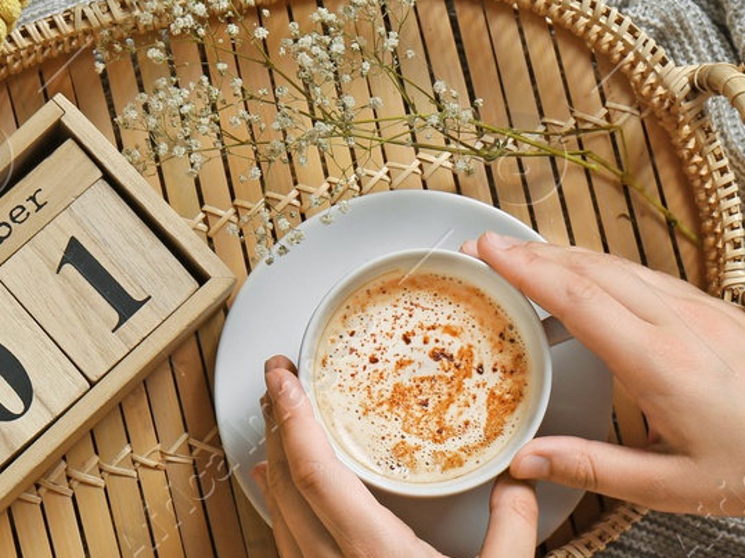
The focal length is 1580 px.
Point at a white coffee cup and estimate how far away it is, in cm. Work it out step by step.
Position in the image: (506, 301)
Edge pixels: (355, 267), (524, 443)
Size in the image = sqrt((524 - 355)^2 + (443 - 267)^2) = 244 px
Real size: about 9.4 cm
Depth = focal length * real size / size in the image = 1580 * 9.4 / 244 = 60.9 cm
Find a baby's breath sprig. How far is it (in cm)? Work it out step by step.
Position in the image: (295, 79)
Edge pixels: (122, 18), (694, 234)
Size in the image = sqrt((694 - 122)^2 + (234 - 18)^2) = 611 px
Real size: about 26.4 cm
Depth = focal length * real size / size in the image = 1580 * 26.4 / 611 = 68.3 cm
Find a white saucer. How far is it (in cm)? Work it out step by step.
Position in the image: (302, 292)
Edge pixels: (254, 270), (582, 496)
Size in the image = sqrt((582 - 254)^2 + (496 - 270)^2) = 398 px
Real size: about 16.4 cm
Depth = focal length * real size / size in the image = 1580 * 16.4 / 398 = 65.1 cm
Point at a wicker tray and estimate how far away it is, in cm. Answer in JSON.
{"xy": [161, 452], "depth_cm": 67.9}
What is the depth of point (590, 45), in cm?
68.0
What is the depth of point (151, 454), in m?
0.679
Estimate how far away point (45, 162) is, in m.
0.644
